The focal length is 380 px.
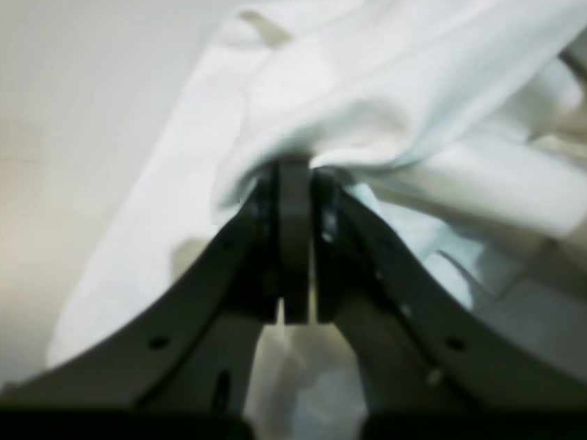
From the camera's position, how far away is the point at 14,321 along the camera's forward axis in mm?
154

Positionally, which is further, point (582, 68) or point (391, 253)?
point (582, 68)

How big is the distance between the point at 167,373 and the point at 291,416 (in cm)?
10.7

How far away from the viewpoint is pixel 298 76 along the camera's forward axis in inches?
5.21

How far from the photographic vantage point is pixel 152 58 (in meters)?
0.15

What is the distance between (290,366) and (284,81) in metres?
0.10

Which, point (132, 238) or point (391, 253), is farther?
point (132, 238)

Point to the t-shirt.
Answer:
(440, 63)

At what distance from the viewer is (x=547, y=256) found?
131mm

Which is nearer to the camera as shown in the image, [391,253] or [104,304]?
[391,253]

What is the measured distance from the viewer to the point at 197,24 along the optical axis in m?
0.15

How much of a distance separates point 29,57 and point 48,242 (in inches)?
2.85

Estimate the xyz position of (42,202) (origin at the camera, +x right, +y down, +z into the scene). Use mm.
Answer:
(-95, -7, 154)

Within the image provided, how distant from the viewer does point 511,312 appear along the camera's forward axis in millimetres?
131

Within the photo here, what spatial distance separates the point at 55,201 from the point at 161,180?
0.135ft

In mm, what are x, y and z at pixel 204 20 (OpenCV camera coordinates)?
(-34, -79, 151)

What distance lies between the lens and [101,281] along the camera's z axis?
15.1 centimetres

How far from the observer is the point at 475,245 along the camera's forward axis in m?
0.13
